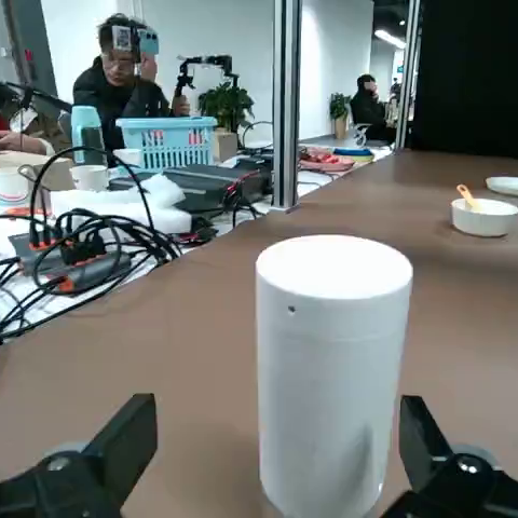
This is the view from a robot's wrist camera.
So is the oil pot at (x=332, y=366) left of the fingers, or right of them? right
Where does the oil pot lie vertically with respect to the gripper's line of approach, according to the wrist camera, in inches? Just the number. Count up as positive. +0.7
